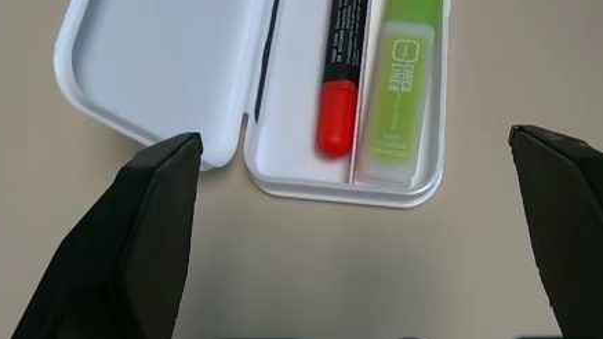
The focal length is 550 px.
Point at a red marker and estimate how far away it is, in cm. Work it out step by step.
Location: (337, 116)
Opposite edges: (327, 41), (361, 44)
Size in the image = √((361 - 327)² + (44 - 41)²) = 34 px
Actual size ≈ 1.6 cm
Depth = focal length × actual size / size in the image = 550 × 1.6 / 34 = 25.9 cm
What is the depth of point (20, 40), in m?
0.283
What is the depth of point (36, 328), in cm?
7.1
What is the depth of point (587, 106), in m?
0.251
